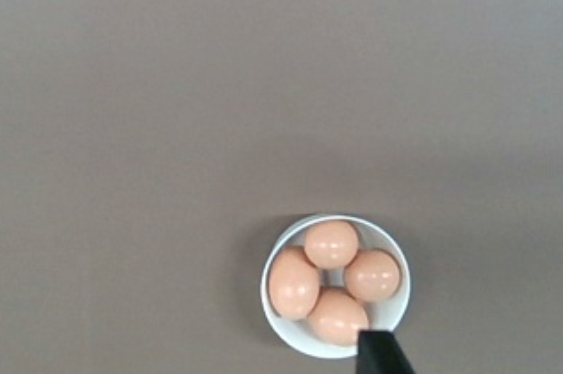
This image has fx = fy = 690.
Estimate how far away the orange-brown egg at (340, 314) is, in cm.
52.4
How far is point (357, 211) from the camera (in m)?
0.582
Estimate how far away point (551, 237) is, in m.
0.589
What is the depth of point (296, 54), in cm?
56.4
